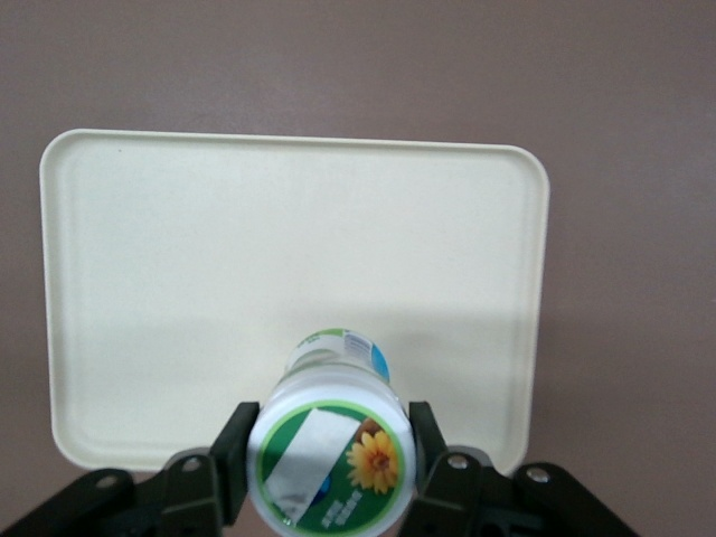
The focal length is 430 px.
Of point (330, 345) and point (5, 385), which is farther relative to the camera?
point (5, 385)

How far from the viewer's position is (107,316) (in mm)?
346

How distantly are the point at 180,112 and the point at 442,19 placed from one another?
0.695 feet

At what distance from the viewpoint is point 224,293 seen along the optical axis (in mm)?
345

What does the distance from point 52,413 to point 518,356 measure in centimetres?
38.4

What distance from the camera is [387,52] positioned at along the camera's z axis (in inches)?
12.82

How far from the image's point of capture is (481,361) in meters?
0.352

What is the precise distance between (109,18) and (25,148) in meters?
0.119

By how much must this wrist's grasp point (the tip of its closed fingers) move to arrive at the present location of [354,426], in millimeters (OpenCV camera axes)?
(7, -4, -22)

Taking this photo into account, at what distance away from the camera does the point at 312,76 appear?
12.89 inches

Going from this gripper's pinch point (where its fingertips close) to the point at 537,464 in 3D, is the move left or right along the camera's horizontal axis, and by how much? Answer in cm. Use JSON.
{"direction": "right", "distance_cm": 5.1}

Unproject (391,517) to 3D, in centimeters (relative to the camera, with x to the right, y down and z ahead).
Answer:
(0.9, 7.9, 13.7)

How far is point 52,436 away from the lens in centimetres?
35.8

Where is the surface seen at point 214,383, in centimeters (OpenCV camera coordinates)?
(-12.2, 9.4, 35.2)

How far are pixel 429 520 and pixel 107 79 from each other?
1.234 feet

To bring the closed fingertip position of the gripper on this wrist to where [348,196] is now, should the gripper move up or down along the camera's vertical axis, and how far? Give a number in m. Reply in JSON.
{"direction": "up", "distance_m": 0.110}

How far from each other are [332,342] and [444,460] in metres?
0.095

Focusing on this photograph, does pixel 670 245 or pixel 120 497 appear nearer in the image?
pixel 120 497

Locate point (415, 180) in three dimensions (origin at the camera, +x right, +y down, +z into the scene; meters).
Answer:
(0.041, -0.069, 0.335)

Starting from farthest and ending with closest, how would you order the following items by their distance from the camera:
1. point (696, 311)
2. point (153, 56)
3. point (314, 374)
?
1. point (696, 311)
2. point (153, 56)
3. point (314, 374)

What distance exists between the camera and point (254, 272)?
1.125 feet

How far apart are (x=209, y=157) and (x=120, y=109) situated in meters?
0.078

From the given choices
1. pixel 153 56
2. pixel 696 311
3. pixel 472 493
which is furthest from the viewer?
pixel 696 311

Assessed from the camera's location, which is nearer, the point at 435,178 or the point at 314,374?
the point at 314,374

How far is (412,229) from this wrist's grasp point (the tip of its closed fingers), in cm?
20.9

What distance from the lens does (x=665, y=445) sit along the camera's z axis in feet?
1.191

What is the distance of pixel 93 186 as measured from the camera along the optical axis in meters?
0.334
